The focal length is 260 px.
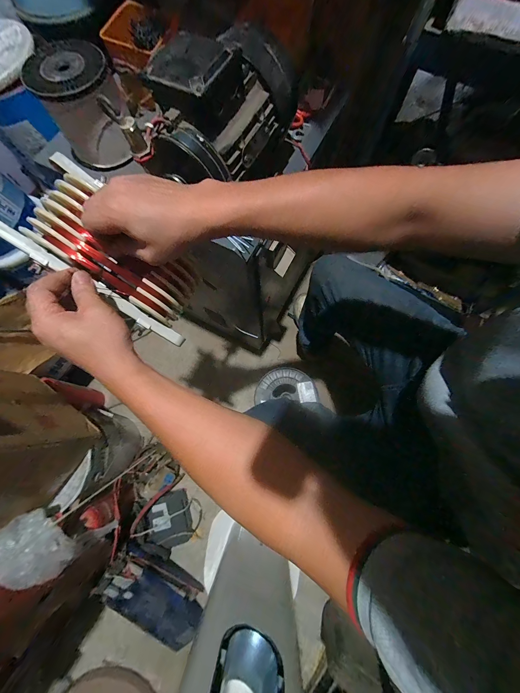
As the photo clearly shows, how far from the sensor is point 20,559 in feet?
1.757

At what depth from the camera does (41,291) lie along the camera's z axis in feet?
0.810

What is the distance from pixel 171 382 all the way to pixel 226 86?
36.2 cm

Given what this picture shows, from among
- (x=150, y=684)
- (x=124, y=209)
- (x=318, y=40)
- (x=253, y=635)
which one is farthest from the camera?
(x=150, y=684)

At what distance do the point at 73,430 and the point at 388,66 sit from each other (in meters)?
1.099

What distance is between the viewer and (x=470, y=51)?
0.442m

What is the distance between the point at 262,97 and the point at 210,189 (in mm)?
211

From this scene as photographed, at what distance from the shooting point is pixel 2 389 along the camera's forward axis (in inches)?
22.73

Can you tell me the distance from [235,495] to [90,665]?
1173mm

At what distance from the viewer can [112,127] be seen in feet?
1.431

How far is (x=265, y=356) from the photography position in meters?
1.069

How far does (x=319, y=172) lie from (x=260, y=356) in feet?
2.761

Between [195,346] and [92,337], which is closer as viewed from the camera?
[92,337]

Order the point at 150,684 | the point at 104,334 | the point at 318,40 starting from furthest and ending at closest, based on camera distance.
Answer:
the point at 150,684 → the point at 318,40 → the point at 104,334

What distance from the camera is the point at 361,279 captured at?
1.815 feet

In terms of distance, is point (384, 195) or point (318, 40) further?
point (318, 40)

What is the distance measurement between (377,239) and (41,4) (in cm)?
79.8

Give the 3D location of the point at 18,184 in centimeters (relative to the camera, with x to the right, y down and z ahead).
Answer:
(-68.5, -46.0, 72.6)

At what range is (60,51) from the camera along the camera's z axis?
0.397 metres

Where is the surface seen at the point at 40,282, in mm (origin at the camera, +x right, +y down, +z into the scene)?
(-216, -63, 252)

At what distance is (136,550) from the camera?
2.671 feet

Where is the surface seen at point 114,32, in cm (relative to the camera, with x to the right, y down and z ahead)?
(-24.3, -52.6, 42.8)
